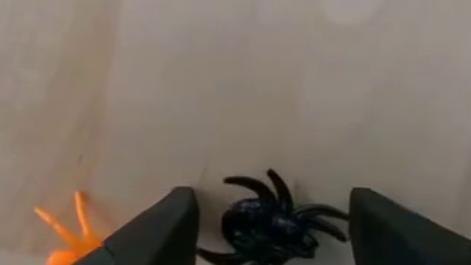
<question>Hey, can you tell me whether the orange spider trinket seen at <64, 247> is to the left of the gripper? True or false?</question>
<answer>True</answer>
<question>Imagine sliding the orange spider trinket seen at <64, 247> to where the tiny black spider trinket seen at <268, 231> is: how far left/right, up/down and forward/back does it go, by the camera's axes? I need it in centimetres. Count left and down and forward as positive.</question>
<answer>(-4.9, -0.4, -0.1)</answer>
